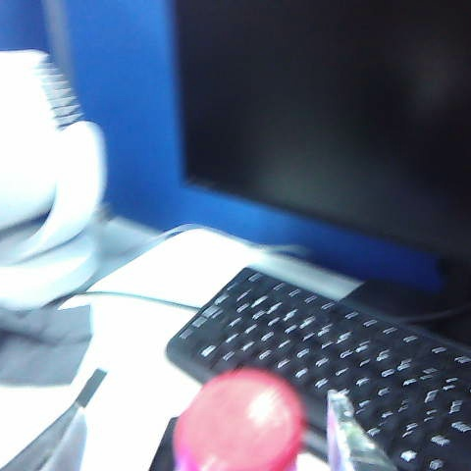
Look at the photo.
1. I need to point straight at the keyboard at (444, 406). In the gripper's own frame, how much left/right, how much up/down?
Move the gripper 16.0 cm to the right and 22.0 cm down.
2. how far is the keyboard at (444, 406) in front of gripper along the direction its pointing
About 17.2 cm.
